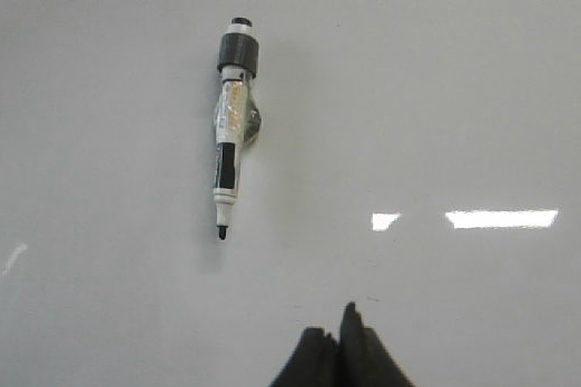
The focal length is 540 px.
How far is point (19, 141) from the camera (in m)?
0.35
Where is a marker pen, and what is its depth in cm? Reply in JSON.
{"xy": [232, 122], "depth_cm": 33.2}
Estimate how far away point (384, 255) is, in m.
0.35
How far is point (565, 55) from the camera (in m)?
0.36
